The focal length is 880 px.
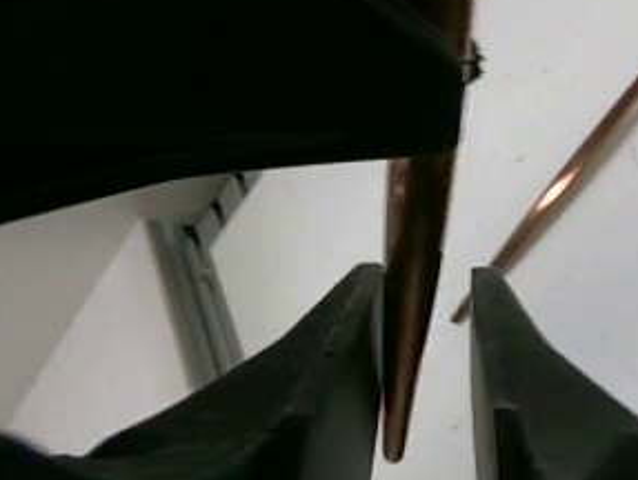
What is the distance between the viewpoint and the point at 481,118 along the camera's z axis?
37.6 cm

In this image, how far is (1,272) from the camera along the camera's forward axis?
61.3 cm

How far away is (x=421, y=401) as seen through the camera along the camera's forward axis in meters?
0.382

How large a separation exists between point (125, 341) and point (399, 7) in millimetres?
541

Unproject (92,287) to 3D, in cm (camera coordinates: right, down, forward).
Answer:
(-15.7, 3.2, 65.1)

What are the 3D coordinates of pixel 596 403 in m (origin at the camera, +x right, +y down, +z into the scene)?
(0.027, 0.016, 0.085)

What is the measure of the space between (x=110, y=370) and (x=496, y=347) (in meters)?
0.539

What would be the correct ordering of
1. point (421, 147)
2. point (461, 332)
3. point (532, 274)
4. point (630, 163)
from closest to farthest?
point (421, 147)
point (630, 163)
point (532, 274)
point (461, 332)

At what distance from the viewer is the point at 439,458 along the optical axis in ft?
1.211

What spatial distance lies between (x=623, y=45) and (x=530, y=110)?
0.163 ft

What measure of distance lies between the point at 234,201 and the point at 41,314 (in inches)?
7.38

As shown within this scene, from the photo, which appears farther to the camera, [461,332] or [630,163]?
[461,332]

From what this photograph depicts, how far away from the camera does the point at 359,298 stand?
0.125m

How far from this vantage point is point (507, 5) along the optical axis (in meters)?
0.373

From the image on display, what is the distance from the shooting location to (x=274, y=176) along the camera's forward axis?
19.89 inches

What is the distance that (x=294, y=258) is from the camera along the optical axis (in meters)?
0.475

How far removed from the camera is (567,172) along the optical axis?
32.8 cm

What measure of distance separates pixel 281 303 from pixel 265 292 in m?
0.017

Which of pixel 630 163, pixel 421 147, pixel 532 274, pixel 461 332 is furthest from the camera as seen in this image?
pixel 461 332

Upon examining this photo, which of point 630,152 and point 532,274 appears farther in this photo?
point 532,274

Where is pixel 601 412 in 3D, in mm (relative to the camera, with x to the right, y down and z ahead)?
(27, 17, 82)

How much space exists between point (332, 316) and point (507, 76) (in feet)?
0.897
